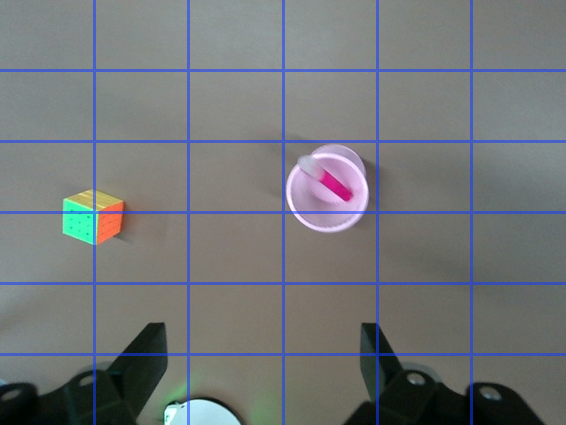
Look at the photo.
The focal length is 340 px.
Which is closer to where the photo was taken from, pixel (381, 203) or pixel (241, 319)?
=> Pretty sure it's pixel (381, 203).
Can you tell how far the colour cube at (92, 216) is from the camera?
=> Approximately 50.6 centimetres.
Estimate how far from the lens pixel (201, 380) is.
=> 64.9 centimetres or so.
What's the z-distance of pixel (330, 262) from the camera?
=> About 51.0 centimetres.
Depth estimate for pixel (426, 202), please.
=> It's roughly 45.2 centimetres from the lens.
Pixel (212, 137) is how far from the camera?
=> The depth is 48.8 centimetres.
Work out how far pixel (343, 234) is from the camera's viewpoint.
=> Pixel (343, 234) sits about 49.2 centimetres away.
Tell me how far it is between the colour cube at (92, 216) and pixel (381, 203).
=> They're about 42.0 centimetres apart.
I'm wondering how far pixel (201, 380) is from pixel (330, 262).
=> ~36.2 centimetres
